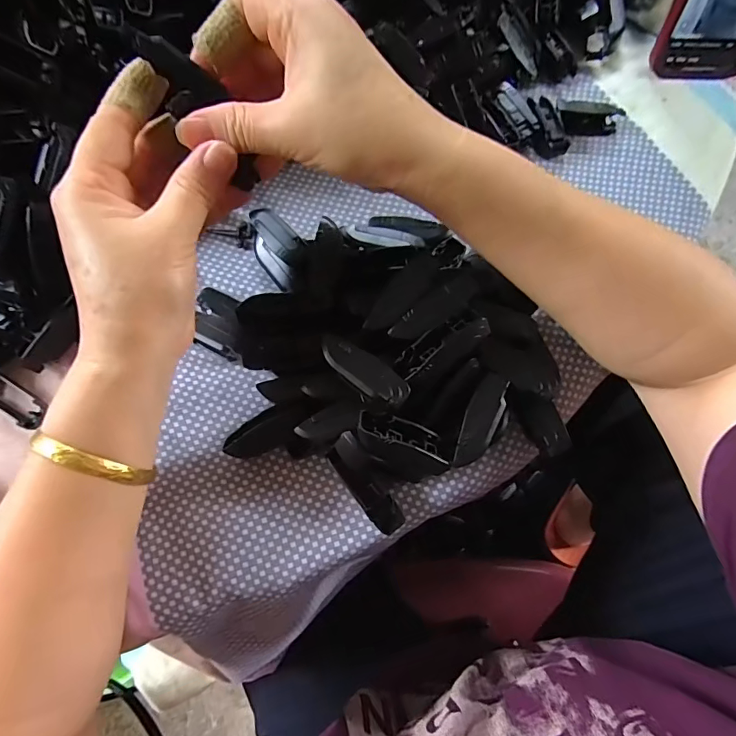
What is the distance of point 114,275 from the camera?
185mm

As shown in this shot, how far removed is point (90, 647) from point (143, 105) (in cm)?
25.0

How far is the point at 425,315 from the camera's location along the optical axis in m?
0.245

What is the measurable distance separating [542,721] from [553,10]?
469 mm

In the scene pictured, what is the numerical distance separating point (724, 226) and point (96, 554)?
1589mm

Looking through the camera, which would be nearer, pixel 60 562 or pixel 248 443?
pixel 60 562

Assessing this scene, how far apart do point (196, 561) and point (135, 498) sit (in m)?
0.052

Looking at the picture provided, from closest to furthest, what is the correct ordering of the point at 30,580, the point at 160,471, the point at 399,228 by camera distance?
the point at 30,580, the point at 160,471, the point at 399,228

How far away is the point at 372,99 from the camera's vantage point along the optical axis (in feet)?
0.610

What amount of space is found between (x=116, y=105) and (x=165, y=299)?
0.086 m

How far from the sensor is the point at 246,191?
0.232 meters

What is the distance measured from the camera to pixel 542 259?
22.9 centimetres

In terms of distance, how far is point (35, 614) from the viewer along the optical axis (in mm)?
194

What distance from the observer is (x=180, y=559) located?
0.252 m

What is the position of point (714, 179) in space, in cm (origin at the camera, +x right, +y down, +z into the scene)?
(25.0, -13.6, 33.2)

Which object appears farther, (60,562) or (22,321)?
(22,321)

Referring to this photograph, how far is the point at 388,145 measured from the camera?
0.192m

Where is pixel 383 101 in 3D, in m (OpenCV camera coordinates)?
(0.006, -0.109, 0.187)

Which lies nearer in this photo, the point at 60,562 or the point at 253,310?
the point at 60,562

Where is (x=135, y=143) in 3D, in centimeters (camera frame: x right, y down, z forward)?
(-10.9, -10.5, 21.3)

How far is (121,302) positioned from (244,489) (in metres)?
0.129

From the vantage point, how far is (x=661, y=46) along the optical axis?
346 millimetres

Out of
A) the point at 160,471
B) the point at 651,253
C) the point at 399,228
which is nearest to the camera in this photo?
the point at 651,253
